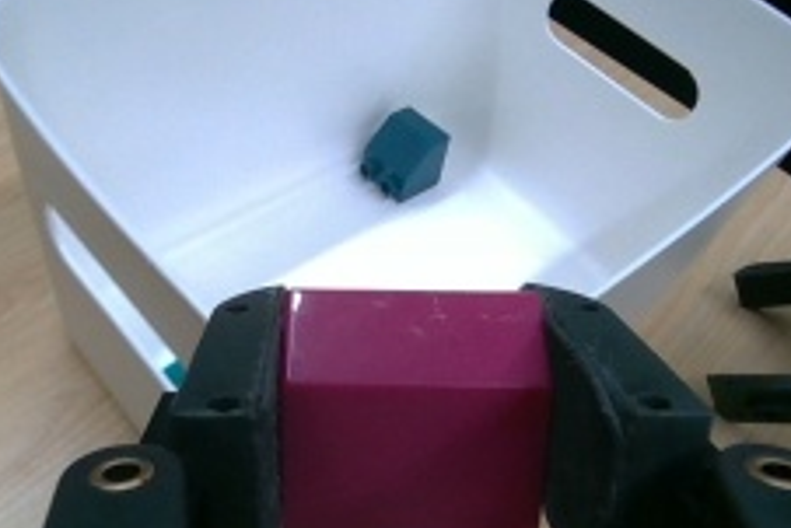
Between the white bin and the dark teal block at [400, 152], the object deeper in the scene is the dark teal block.
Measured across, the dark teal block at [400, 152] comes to 4.2 cm.
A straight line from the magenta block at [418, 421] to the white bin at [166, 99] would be 24.0 cm long.
